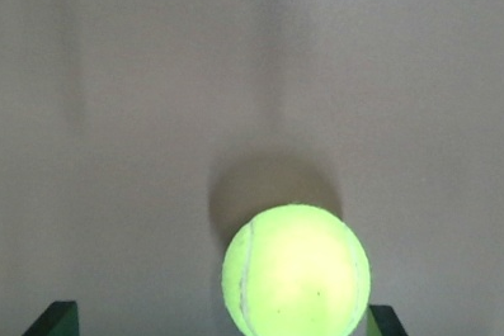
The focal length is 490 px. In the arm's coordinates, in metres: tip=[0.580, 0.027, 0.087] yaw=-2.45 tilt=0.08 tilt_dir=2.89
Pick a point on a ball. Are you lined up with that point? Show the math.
Ball: at (296, 279)
Where the gripper would land: (227, 265)
Offset right in the picture ~ 0.026 m
Offset up in the picture ~ 0.000 m
Picture right, in the arm's axes = (cos(yaw), sin(yaw)) = (cos(-2.45), sin(-2.45)) = (-0.770, -0.638)
Picture up, in the arm's axes = (-sin(yaw), cos(yaw)) = (0.638, -0.770)
Move = offset right * picture right + offset up * picture up = 0.026 * (-0.770, -0.638) + 0.000 * (0.638, -0.770) = (-0.020, -0.017) m
Goal = tip + move = (0.580, 0.027) + (-0.020, -0.017) = (0.560, 0.010) m
Distance to move = sqrt((-0.020)**2 + (-0.017)**2) = 0.026 m
Lined up (within 0.02 m)? 0.026 >= 0.02, so no
